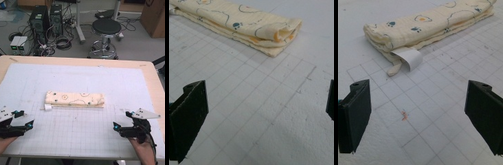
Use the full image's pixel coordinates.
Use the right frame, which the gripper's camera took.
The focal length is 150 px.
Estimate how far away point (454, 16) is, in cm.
26.2
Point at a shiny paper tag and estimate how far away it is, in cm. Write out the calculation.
Position in the image: (408, 58)
Endpoints: (401, 48), (418, 65)
Span in pixels = √((418 − 401)² + (65 − 48)²) = 24 px
True span ≈ 3.3 cm
Distance = focal length × true span / span in pixels = 150 × 3.3 / 24 = 20.6 cm
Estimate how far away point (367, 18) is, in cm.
29.1
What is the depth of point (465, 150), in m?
0.137
